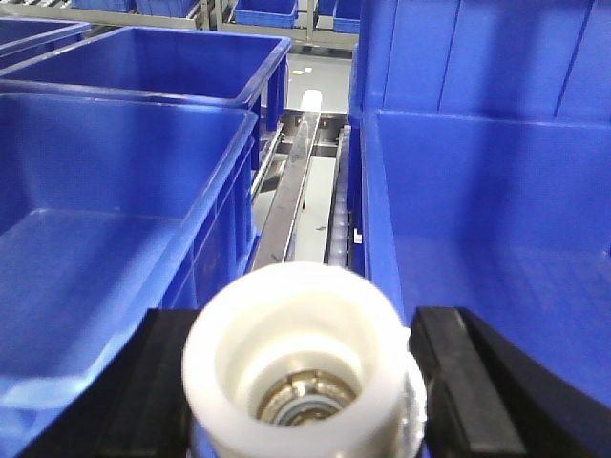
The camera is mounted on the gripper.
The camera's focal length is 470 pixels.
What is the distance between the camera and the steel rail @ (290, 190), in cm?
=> 70.0 centimetres
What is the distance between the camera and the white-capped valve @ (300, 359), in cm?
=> 10.8 centimetres
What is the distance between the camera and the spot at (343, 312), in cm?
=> 10.4 centimetres
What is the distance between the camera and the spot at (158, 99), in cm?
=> 57.1 centimetres
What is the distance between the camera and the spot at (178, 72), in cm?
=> 98.2 centimetres
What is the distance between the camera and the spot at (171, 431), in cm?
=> 7.9 centimetres
